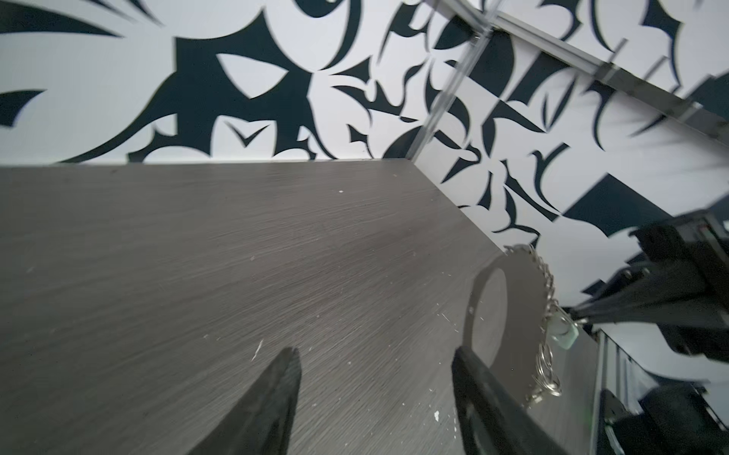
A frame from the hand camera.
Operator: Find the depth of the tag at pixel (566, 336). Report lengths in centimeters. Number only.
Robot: 21.0
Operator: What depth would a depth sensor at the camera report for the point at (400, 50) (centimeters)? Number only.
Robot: 62.3
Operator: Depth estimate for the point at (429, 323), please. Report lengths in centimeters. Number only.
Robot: 43.3
